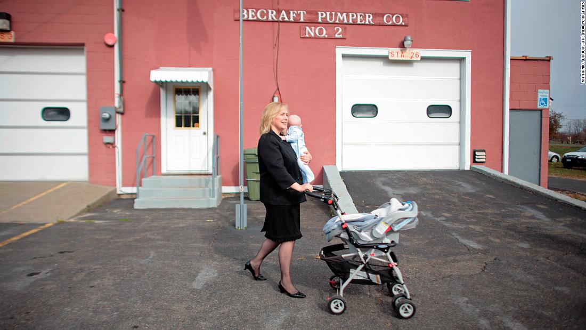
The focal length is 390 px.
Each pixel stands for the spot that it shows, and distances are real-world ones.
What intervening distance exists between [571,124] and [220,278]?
53.2 metres

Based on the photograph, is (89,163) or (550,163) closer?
(89,163)

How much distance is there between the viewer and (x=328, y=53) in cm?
925

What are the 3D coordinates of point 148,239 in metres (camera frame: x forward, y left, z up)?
(5.60, 2.05, -1.06)

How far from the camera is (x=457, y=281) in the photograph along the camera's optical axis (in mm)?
4121

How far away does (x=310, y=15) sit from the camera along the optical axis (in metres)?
9.18

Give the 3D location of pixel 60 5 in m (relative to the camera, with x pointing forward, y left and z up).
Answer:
(8.70, 5.12, 3.51)

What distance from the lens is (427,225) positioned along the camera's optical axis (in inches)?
246

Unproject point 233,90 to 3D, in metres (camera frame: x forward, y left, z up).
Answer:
(9.02, 1.36, 1.69)

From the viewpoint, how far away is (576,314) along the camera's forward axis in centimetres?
337

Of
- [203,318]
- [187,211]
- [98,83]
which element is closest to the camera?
[203,318]

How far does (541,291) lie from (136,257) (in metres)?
4.46

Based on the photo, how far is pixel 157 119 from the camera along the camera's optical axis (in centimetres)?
892

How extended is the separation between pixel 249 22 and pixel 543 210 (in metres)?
7.09

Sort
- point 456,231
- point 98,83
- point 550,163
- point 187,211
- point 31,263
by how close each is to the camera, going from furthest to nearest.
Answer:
point 550,163
point 98,83
point 187,211
point 456,231
point 31,263

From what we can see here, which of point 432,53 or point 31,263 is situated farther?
point 432,53

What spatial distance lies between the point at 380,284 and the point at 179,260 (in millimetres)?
2483

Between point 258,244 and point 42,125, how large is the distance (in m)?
6.65

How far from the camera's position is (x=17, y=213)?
6969 mm

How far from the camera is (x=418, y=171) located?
31.3ft

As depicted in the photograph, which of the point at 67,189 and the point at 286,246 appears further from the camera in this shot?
the point at 67,189

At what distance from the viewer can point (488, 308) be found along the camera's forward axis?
11.5 ft

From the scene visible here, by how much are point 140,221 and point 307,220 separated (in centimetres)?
283
